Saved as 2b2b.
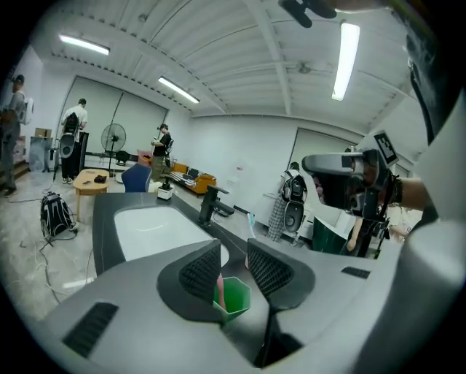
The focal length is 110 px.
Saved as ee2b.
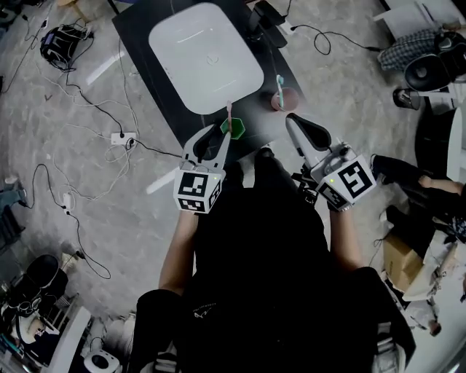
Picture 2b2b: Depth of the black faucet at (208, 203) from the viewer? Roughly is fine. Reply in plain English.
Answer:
Relative to the camera, the black faucet at (208, 203) sits at a depth of 0.5 m.
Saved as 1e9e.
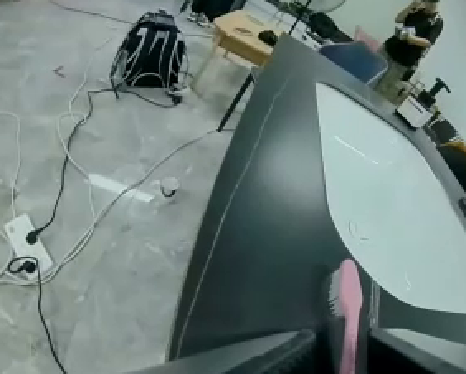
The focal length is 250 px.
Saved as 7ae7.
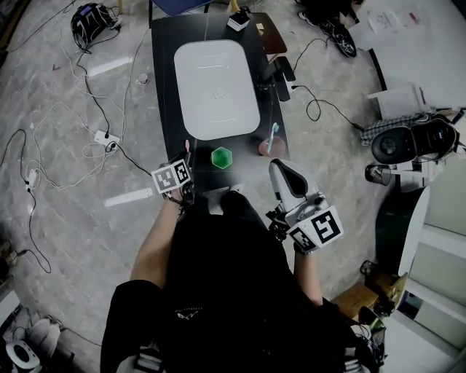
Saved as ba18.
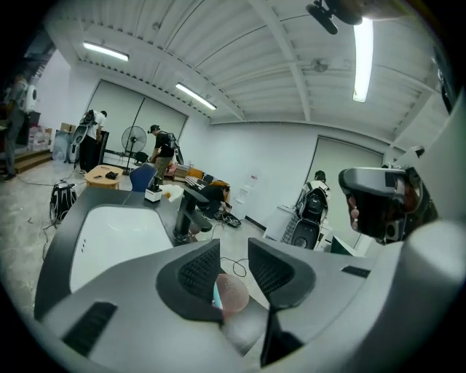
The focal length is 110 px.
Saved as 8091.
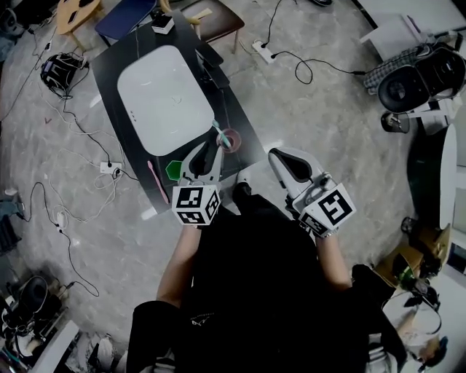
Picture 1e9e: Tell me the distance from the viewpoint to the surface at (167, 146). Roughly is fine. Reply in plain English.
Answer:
Looking through the camera, the surface at (167, 146) is about 1.3 m away.
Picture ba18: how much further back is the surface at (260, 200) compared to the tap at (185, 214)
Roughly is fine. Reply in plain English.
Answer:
With the tap at (185, 214) set to zero depth, the surface at (260, 200) sits at 2.4 m.
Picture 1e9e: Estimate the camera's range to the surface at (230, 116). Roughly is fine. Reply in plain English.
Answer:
The depth of the surface at (230, 116) is 1.7 m.
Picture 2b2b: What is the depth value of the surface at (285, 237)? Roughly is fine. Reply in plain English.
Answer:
The surface at (285, 237) sits 2.3 m from the camera.
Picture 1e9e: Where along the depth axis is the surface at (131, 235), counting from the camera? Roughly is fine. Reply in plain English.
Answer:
From where the picture was taken, the surface at (131, 235) is about 1.0 m away.
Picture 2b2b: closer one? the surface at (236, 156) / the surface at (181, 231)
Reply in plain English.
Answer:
Between the surface at (236, 156) and the surface at (181, 231), the one more in the foreground is the surface at (181, 231).
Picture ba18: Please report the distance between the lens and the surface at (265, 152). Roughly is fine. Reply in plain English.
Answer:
The camera is separated from the surface at (265, 152) by 2.8 m.
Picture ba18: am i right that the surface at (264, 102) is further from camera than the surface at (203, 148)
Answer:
no
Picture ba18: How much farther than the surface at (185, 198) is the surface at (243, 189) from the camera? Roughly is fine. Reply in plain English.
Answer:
Taking the surface at (185, 198) as the reference, the surface at (243, 189) is farther away by 2.3 m.
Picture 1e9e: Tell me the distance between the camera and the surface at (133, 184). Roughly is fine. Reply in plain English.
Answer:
Judging by eye, the surface at (133, 184) is 1.1 m from the camera.
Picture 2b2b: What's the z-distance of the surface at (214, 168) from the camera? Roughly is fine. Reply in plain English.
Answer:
The distance from the camera to the surface at (214, 168) is 3.5 m.
